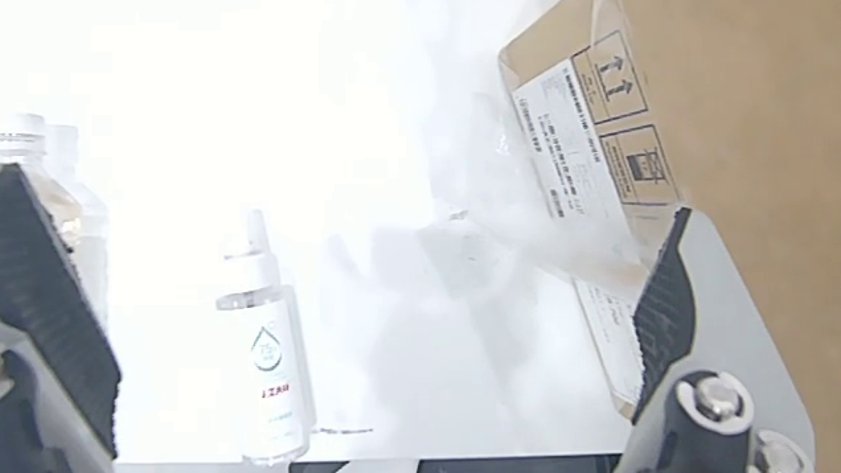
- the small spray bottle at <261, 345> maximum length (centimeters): 12
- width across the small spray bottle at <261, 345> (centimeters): 4
